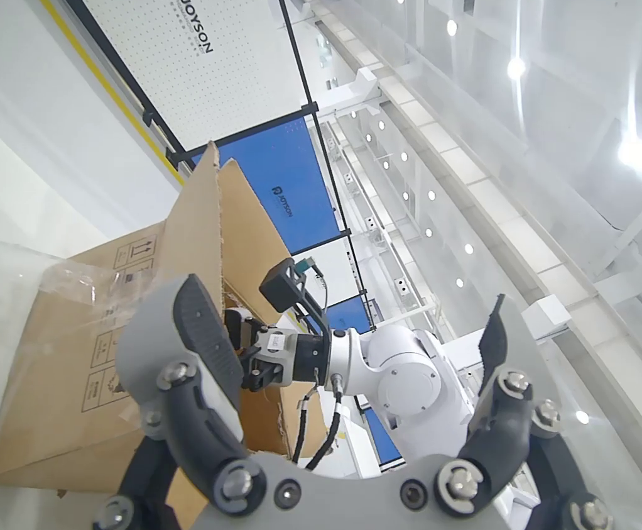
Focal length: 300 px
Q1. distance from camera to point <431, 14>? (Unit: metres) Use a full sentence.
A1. The camera sees point <431, 14> at a depth of 6.618 metres.

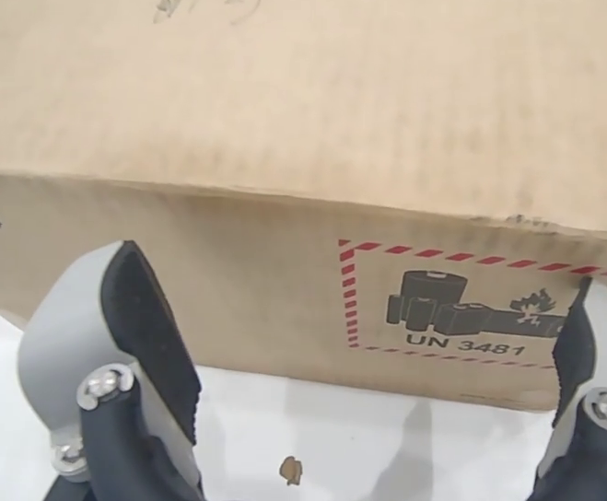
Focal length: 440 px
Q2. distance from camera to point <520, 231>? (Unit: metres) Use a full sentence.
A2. The camera sees point <520, 231> at a depth of 0.098 metres.

